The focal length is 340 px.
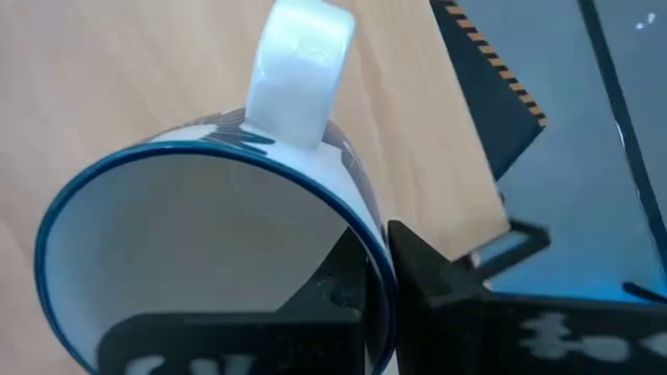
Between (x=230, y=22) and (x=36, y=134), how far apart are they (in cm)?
12.6

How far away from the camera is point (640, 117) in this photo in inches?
53.45

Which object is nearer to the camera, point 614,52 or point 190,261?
point 190,261

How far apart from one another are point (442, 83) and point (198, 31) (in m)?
0.154

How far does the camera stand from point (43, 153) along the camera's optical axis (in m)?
0.189

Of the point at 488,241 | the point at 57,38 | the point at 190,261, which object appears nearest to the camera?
the point at 190,261

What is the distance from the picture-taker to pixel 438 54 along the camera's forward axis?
221mm

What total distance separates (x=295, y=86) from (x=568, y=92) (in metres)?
1.590

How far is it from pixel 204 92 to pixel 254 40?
1.69 inches

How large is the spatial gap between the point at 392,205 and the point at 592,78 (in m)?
1.551

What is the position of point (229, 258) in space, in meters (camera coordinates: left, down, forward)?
(0.038, 0.026, 0.125)

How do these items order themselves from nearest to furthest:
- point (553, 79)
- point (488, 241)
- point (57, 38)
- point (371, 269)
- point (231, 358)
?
1. point (231, 358)
2. point (371, 269)
3. point (57, 38)
4. point (488, 241)
5. point (553, 79)

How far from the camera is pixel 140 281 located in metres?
0.111

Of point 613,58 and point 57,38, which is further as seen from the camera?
point 613,58

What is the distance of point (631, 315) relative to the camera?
0.035m

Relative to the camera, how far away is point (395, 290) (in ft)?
0.254

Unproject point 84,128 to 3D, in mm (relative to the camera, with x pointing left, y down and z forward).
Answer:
(141, -34, 190)

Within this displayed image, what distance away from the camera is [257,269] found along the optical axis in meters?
0.127

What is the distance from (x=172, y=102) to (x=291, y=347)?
0.195 m

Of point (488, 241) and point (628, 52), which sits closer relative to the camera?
point (488, 241)

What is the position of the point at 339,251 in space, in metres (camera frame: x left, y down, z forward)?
(-0.002, 0.016, 0.084)

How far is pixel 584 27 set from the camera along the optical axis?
4.281 ft

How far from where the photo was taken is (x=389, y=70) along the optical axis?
0.217 meters
